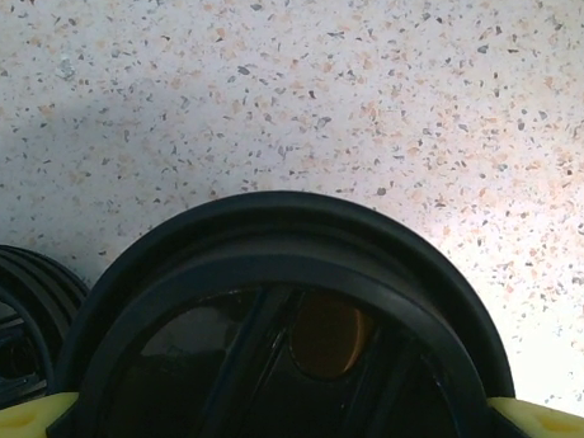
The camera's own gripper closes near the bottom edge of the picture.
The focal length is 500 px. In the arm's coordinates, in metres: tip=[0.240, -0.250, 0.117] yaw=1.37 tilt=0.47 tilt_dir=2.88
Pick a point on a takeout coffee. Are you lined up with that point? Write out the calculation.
Takeout coffee: pixel (278, 306)
Going straight down, the gripper lands at: (284, 423)
Error right in the picture ≈ -0.001 m
Error up in the picture ≈ 0.024 m
Picture right, in the arm's axes = (cos(yaw), sin(yaw)) = (cos(1.37), sin(1.37)) = (0.199, 0.980)
Picture up, in the arm's axes = (-sin(yaw), cos(yaw)) = (-0.980, 0.199)
Move = error right × picture right + error up × picture up = -0.001 × (0.199, 0.980) + 0.024 × (-0.980, 0.199) = (-0.024, 0.004) m
New position = tip + move = (0.240, -0.250) + (-0.024, 0.004) = (0.216, -0.246) m
Distance to move = √((-0.024)² + 0.004²) = 0.024 m
Lined up (within 0.02 m)? 0.024 ≥ 0.02, so no
